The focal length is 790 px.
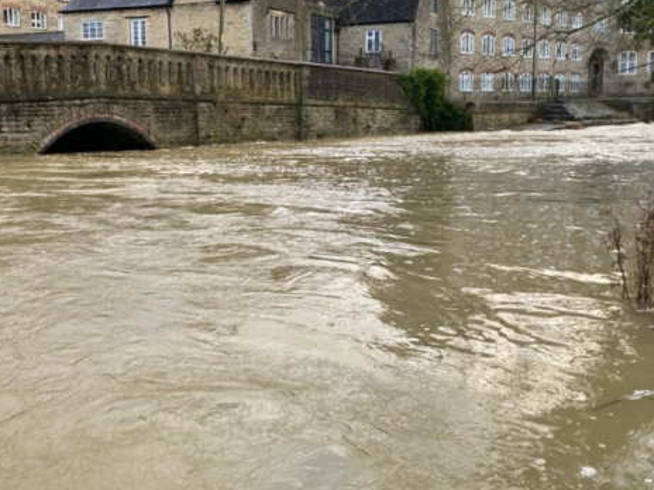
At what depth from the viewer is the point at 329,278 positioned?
264 inches

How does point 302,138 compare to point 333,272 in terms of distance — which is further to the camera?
point 302,138

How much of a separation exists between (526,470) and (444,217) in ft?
21.8

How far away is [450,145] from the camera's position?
85.1ft

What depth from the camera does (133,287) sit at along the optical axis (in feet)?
20.9

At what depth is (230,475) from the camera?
3.48 meters

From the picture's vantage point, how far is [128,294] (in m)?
6.16

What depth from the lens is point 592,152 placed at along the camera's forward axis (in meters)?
22.3

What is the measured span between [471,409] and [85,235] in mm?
5757

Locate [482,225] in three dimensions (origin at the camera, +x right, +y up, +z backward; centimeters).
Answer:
(184, 23, -930)

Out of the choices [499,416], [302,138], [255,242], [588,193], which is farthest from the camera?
[302,138]

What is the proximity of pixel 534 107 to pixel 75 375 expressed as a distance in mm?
44788

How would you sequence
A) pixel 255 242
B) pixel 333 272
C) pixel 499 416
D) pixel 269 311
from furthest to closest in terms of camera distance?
pixel 255 242, pixel 333 272, pixel 269 311, pixel 499 416

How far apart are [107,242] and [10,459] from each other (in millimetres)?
4832

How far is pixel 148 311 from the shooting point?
5735mm

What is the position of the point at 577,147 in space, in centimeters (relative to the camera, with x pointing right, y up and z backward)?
(802, 315, -2521)

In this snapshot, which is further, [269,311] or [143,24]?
[143,24]

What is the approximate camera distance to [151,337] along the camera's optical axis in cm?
519

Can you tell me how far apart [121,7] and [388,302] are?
34.5 metres

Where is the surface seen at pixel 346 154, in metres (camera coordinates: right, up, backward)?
(0.52, 2.51, -21.61)

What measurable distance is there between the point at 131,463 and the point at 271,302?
2.52 metres

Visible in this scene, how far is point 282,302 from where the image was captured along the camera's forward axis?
5.98 metres

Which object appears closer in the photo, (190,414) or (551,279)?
(190,414)
